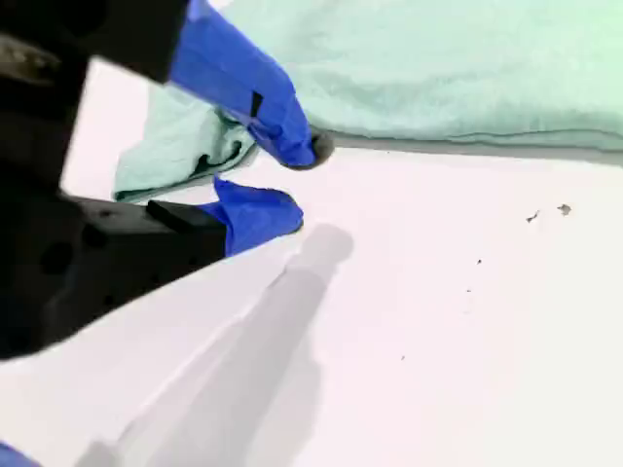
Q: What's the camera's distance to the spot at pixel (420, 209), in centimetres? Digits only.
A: 15.8
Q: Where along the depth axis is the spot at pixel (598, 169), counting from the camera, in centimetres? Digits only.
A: 14.3
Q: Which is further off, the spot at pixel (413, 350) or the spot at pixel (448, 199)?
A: spot at pixel (448, 199)
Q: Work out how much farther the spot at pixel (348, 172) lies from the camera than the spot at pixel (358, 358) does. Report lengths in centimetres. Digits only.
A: 5.6
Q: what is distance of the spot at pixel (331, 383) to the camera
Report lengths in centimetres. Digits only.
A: 12.7
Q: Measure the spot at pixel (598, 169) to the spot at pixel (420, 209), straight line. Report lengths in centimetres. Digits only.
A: 5.9
